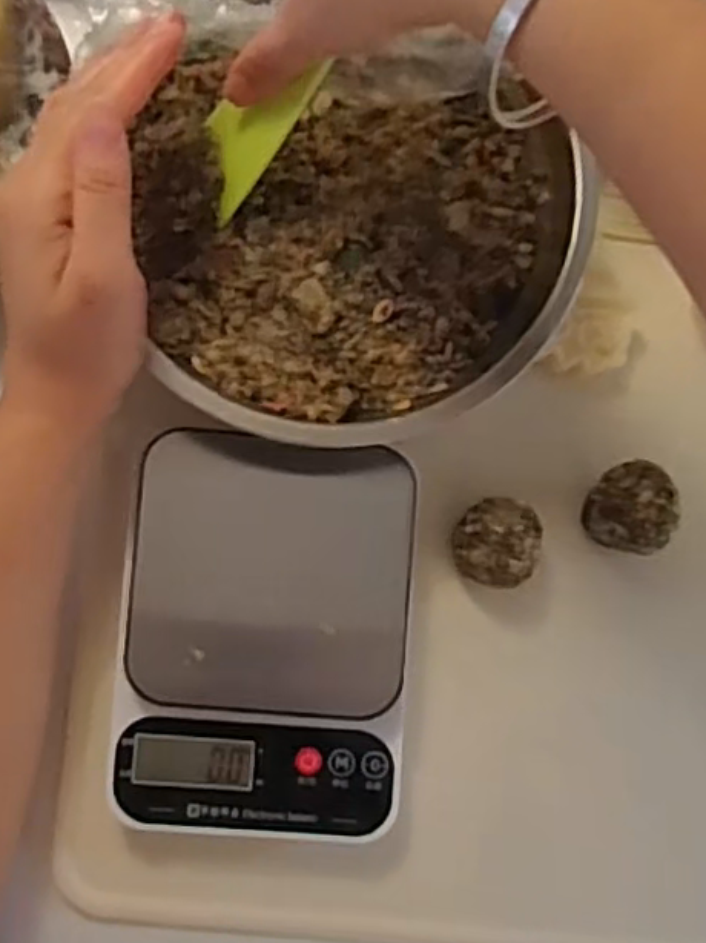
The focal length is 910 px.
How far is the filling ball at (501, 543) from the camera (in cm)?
42.4
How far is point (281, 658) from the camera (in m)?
0.398
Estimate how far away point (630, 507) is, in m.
0.410
